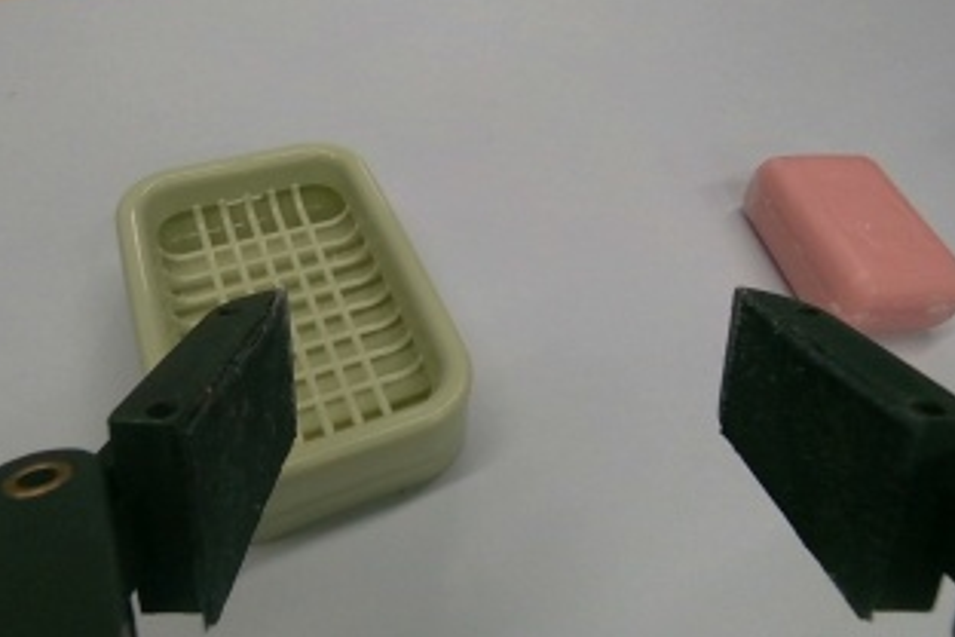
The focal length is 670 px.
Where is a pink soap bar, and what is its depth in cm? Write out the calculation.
Position in the image: (867, 261)
Edge pixels: (775, 157), (920, 327)
Apparent span = √((920 − 775)² + (327 − 157)²) = 223 px
Real span ≈ 8.2 cm
Depth = focal length × real span ÷ apparent span = 670 × 8.2 ÷ 223 = 24.6 cm
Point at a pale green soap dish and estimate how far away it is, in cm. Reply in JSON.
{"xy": [267, 222], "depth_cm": 24.0}
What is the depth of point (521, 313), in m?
0.240
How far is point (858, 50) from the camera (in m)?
0.387
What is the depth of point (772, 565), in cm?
19.0
